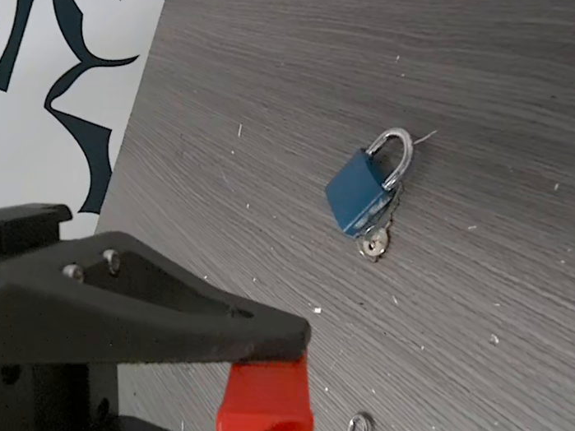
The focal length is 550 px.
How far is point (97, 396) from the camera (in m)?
0.189
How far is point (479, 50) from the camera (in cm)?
29.6
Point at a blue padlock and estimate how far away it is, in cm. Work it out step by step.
Position in the image: (363, 188)
Opposite edges: (350, 236), (380, 135)
Apparent size = sqrt((380 - 350)**2 + (236 - 135)**2) = 105 px
Physical size ~ 6.0 cm
Distance from the camera = focal length * physical size / apparent size = 550 * 6.0 / 105 = 31.4 cm
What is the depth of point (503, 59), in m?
0.283
